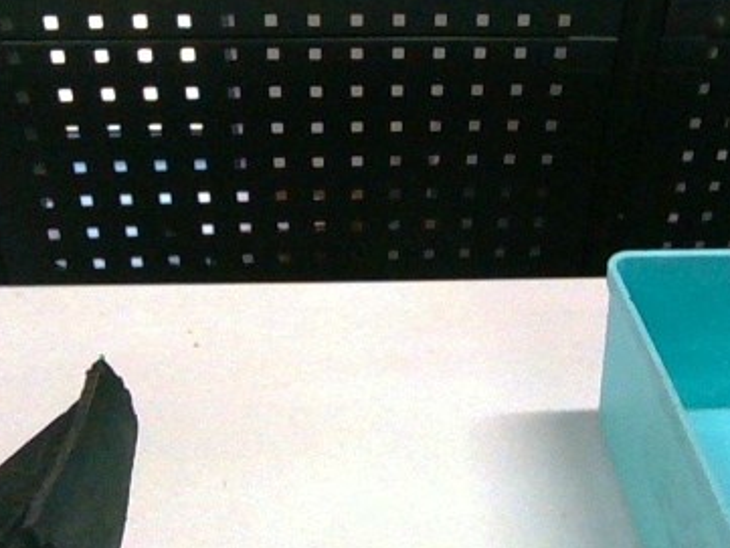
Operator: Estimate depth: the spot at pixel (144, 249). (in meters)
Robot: Estimated at 0.806 meters.
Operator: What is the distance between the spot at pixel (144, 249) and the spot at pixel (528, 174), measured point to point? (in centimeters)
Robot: Around 38.0 centimeters.
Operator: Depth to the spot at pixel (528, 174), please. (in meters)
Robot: Looks like 0.790 meters.
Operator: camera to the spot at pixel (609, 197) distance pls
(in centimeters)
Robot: Maybe 80.9 centimeters.
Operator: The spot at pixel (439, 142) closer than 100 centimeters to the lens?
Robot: yes
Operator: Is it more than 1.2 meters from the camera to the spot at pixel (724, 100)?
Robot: no
